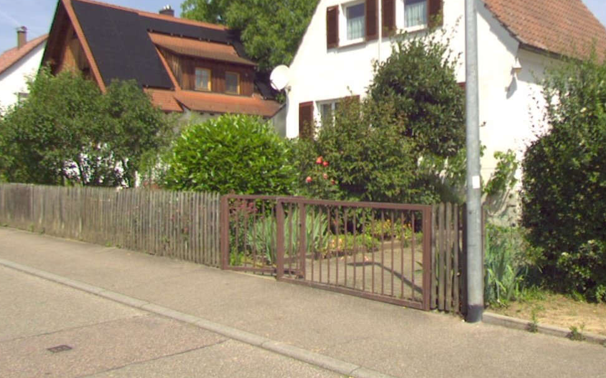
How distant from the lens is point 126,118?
15.4 m

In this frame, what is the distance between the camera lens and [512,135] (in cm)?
1379

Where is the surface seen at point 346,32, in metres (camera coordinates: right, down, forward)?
(1.28, -4.45, 17.84)

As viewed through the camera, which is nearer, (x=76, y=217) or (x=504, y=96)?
(x=76, y=217)

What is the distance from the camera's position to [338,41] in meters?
17.8

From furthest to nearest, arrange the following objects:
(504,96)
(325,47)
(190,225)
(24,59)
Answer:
(24,59), (325,47), (504,96), (190,225)

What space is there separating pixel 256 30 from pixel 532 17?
22374mm

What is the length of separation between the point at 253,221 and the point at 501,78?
7.39m

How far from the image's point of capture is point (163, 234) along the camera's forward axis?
34.7 feet

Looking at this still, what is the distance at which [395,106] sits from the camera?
11.5 m

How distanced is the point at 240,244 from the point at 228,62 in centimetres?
2371

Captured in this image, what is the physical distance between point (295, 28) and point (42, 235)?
71.2 feet

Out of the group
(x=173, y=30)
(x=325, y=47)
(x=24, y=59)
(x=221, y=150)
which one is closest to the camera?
(x=221, y=150)

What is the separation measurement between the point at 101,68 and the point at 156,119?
1336 centimetres

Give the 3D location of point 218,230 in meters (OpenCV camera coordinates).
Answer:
(-1.14, 0.55, 8.60)

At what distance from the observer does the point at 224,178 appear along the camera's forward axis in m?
9.78

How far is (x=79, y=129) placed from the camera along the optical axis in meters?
14.7

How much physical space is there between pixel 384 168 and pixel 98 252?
5.03 m

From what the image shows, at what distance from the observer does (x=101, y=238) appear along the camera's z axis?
1126 cm

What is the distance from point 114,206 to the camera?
10.8m

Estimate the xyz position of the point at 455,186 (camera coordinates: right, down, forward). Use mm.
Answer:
(3718, -62, 14852)

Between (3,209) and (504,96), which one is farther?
(3,209)
